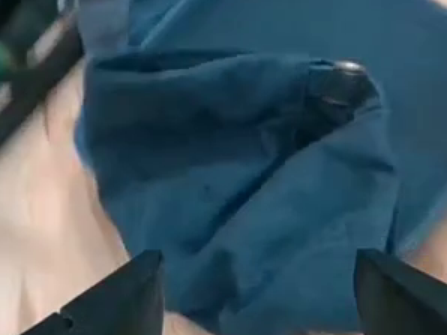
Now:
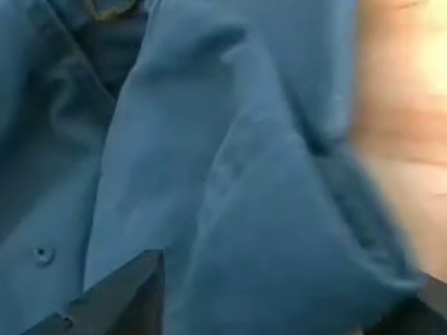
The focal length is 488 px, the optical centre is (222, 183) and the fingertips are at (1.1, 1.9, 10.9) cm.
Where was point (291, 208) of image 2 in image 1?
[355, 276]
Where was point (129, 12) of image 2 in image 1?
[342, 107]
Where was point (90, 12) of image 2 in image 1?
[322, 94]
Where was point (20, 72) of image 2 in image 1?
[267, 99]
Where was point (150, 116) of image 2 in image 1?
[317, 172]
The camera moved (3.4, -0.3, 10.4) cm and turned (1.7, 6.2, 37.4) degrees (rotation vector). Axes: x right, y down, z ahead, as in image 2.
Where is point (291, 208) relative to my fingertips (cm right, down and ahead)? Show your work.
Match in image 1: (355, 276)
Lens distortion: too large to triangulate
Depth ≈ 9.6 cm
Right of the camera = (x − centre x) × depth ÷ focal length = (291 − 222) × 9.6 ÷ 488 = 1.4 cm
Down from the camera = (y − centre y) × depth ÷ focal length = (208 − 183) × 9.6 ÷ 488 = 0.5 cm
From the fingertips = (right, down, depth) − fingertips = (1.4, 0.5, 9.6) − (1.1, 1.9, 10.9) = (0.3, -1.4, -1.3) cm
If I closed now, would that point be between the fingertips? maybe
